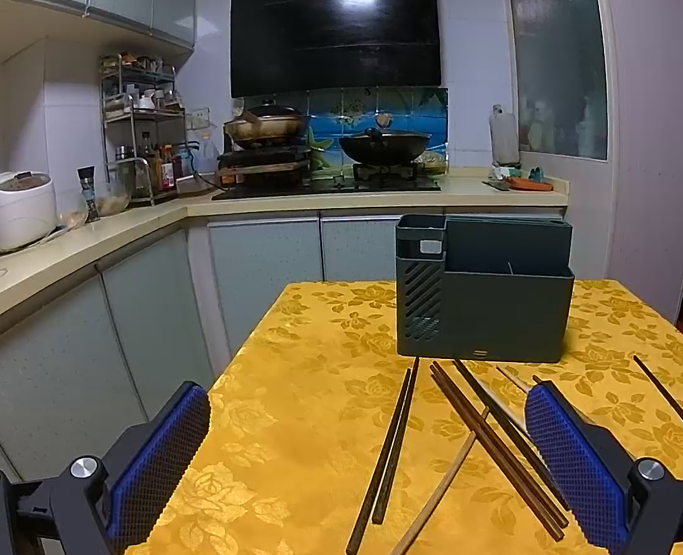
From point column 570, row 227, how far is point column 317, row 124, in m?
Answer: Approximately 1.368 meters.
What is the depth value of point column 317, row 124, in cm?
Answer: Approximately 158.1 centimeters.
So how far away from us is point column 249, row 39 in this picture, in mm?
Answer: Approximately 1355 millimeters.
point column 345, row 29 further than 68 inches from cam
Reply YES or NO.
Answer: NO.
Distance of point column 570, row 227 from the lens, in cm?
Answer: Approximately 40.6 centimeters.
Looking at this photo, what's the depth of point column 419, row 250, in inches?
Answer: Approximately 17.4 inches.
